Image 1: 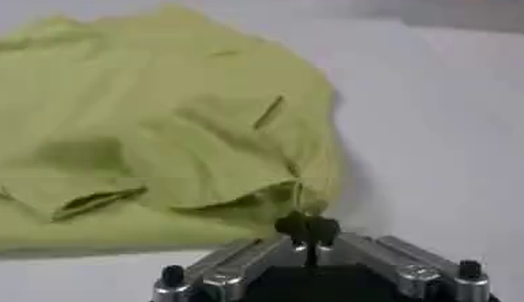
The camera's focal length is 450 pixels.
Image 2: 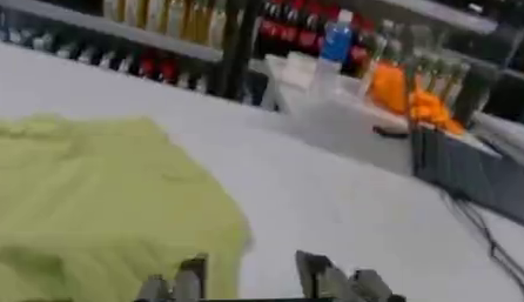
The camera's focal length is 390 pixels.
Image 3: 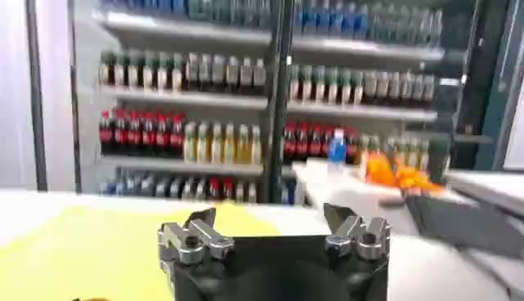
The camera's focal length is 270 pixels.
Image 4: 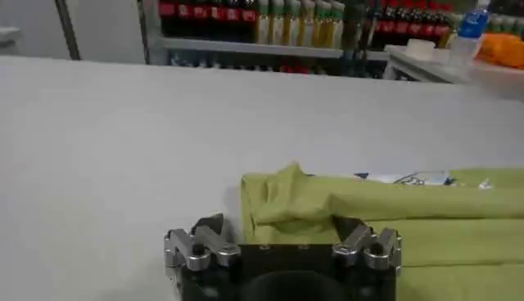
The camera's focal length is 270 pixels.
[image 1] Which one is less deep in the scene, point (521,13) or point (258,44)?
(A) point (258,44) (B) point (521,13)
(A)

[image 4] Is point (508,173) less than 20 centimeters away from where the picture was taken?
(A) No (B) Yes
(A)

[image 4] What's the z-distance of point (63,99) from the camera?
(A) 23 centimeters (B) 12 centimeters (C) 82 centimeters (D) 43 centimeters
(D)

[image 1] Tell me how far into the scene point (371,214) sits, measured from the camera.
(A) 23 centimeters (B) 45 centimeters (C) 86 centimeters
(A)

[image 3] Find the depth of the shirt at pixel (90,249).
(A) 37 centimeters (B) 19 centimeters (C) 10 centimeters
(A)

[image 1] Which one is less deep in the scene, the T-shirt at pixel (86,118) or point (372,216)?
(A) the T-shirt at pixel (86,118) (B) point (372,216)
(B)

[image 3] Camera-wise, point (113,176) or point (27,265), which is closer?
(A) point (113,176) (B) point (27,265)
(B)

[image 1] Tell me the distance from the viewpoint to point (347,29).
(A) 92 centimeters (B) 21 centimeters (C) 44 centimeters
(C)

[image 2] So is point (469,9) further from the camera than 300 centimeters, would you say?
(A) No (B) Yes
(A)

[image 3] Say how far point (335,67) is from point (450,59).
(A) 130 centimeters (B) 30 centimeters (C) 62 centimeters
(C)

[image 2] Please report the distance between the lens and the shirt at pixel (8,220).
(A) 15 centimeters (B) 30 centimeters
(B)

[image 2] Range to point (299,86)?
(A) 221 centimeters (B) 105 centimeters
(B)

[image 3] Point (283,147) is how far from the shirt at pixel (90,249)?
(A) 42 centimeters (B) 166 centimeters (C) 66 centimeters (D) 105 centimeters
(D)

